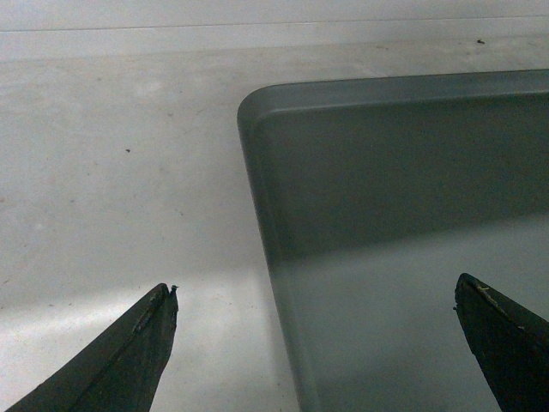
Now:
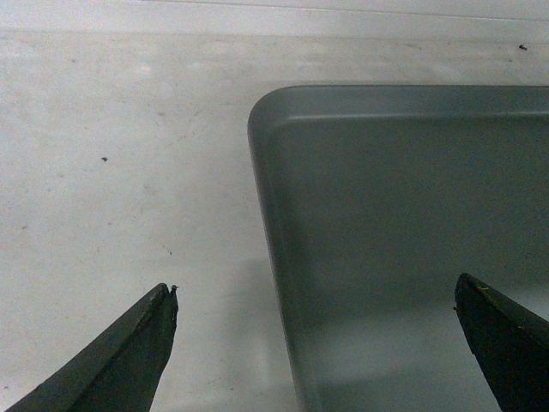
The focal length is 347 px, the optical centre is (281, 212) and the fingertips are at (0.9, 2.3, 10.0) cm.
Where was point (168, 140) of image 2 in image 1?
[176, 134]
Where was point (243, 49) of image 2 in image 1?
[234, 60]
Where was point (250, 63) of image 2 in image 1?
[240, 71]
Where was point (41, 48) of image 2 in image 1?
[73, 71]
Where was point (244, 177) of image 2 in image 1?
[238, 158]
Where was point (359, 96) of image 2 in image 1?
[330, 90]
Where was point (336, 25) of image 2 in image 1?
[312, 35]
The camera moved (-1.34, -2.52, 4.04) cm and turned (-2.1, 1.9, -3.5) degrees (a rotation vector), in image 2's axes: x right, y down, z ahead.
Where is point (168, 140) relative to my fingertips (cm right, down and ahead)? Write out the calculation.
Same point in image 1: (176, 134)
Lens distortion: small
Without the rotation = (176, 134) rotated by (2.1, -1.9, 3.5) degrees = (168, 113)
Shift in y = 113 - 140 = -27 px
Pixels from centre = 113 - 212 = -99 px
Depth = (focal length * move down - pixels from centre * move ahead) / shift = (347 * (-2.52) - (-99) * 4.04) / (-27) = (-874.44 - (-399.96)) / (-27) = -474.48 / (-27) = 17.6 cm
Right of the camera = (x - centre x) * depth / focal length = (168 - 281) * 17.6 / 347 = -5.7 cm
Down from the camera = (y - centre y) * depth / focal length = (140 - 212) * 17.6 / 347 = -3.7 cm
Offset = (right, down, depth) - fingertips = (-5.7, -3.7, 17.6) - (0.9, 2.3, 10.0) = (-6.6, -6.0, 7.6) cm
If I closed now, would that point be between the fingertips? no
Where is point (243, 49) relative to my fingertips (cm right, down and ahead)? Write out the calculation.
Same point in image 1: (234, 60)
Lens distortion: small
Without the rotation = (234, 60) rotated by (2.1, -1.9, 3.5) degrees = (231, 41)
Shift in x = 231 - 243 = -12 px
Pixels from centre = 231 - 281 = -50 px
Depth = (focal length * move right - pixels from centre * move ahead) / shift = (347 * (-1.34) - (-50) * 4.04) / (-12) = (-464.98 - (-202)) / (-12) = -262.98 / (-12) = 21.9 cm
Right of the camera = (x - centre x) * depth / focal length = (243 - 281) * 21.9 / 347 = -2.4 cm
Down from the camera = (y - centre y) * depth / focal length = (49 - 212) * 21.9 / 347 = -10.3 cm
Offset = (right, down, depth) - fingertips = (-2.4, -10.3, 21.9) - (0.9, 2.3, 10.0) = (-3.3, -12.6, 11.9) cm
If I closed now, would that point be between the fingertips? no
